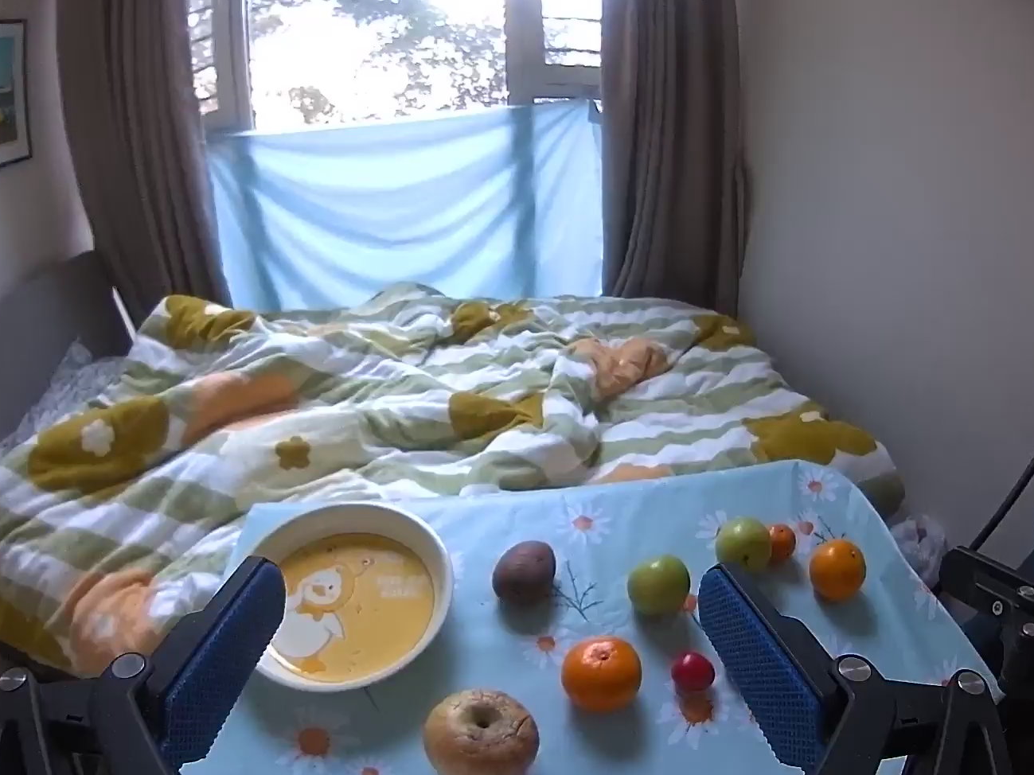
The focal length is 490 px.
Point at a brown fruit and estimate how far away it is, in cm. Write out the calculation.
Pixel: (524, 570)
Endpoints: (492, 574), (555, 574)
Apparent span = 555 - 492 = 63 px
Actual span ~ 5.1 cm
Distance from the camera = focal length * actual span / apparent span = 490 * 5.1 / 63 = 39.7 cm
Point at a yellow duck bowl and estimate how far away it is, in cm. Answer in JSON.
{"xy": [355, 604], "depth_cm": 38.7}
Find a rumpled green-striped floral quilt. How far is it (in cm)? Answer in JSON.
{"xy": [379, 405], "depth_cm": 92.2}
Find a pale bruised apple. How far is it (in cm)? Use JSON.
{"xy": [482, 739], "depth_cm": 24.3}
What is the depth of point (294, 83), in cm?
120.1
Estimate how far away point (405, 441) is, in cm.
86.7
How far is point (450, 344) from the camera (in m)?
1.223
